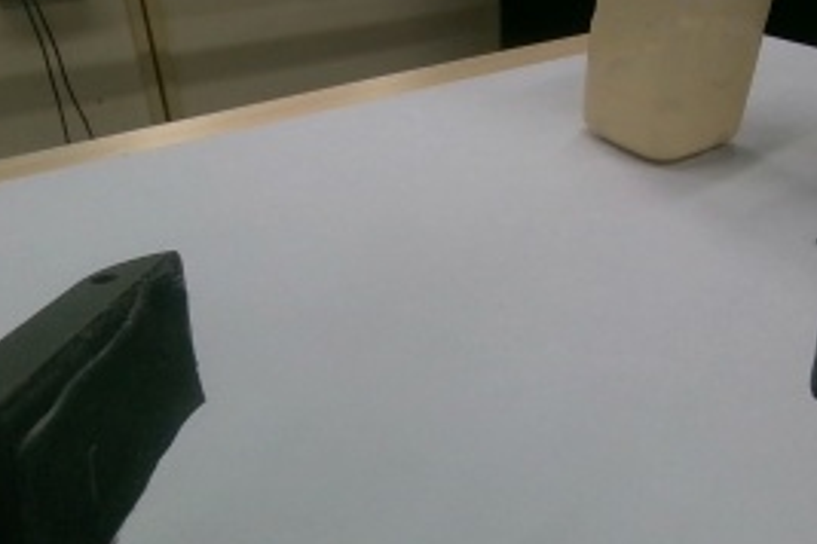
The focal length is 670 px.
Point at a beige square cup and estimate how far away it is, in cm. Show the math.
Pixel: (677, 25)
Edge pixels: (588, 42), (751, 70)
Span in pixels = sqrt((751 - 588)^2 + (70 - 42)^2) = 165 px
Actual span ≈ 9.7 cm
Distance = focal length * actual span / span in pixels = 670 * 9.7 / 165 = 39.4 cm
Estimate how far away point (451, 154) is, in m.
0.420
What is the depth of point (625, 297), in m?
0.294
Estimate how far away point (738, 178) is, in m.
0.393
